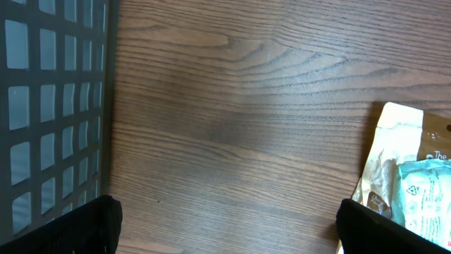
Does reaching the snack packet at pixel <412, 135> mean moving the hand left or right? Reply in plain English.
Going by the photo, right.
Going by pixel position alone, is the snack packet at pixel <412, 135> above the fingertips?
Yes.
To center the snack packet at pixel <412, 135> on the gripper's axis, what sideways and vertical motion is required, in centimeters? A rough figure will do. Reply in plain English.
The gripper should go 20 centimetres to the right and 4 centimetres down.
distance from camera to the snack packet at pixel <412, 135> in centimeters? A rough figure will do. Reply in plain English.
Somewhere near 24 centimetres.
